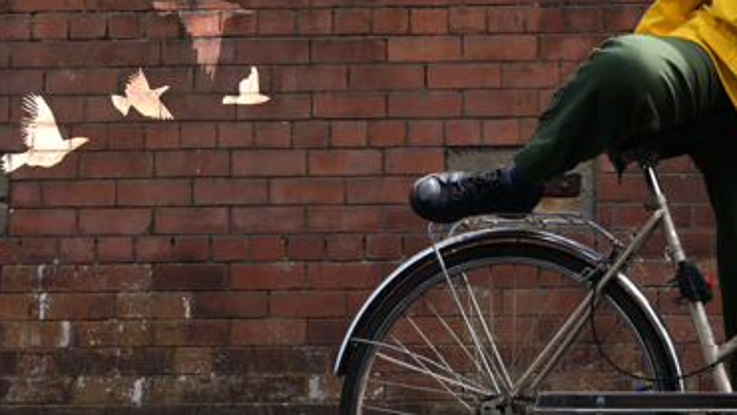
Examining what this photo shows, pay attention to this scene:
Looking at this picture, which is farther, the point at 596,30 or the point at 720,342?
the point at 596,30

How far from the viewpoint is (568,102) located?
211 centimetres

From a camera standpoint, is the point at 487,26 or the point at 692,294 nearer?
the point at 692,294

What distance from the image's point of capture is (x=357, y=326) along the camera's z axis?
2409 mm

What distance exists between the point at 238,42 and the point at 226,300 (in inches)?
34.3

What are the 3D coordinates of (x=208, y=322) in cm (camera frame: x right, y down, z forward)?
(-53, 38, 368)

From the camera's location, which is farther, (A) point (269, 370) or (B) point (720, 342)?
(A) point (269, 370)

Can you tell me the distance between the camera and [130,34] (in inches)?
148

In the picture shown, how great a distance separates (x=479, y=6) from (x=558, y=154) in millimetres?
1555

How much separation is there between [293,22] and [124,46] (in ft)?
1.93

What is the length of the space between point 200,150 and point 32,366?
0.91 m

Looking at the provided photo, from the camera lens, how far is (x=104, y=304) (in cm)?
373

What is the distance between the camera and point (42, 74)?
3.79 metres

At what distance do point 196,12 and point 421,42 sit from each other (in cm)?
78

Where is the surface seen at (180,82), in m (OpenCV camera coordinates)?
(-0.64, -0.43, 3.71)

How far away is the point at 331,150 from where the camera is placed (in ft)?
11.9

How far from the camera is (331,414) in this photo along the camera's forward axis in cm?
360

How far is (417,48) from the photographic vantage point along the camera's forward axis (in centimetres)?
360

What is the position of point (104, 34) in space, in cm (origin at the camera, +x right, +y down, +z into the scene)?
(-90, -60, 376)

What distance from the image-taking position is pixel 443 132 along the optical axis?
3570 mm

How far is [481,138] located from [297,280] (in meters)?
0.77
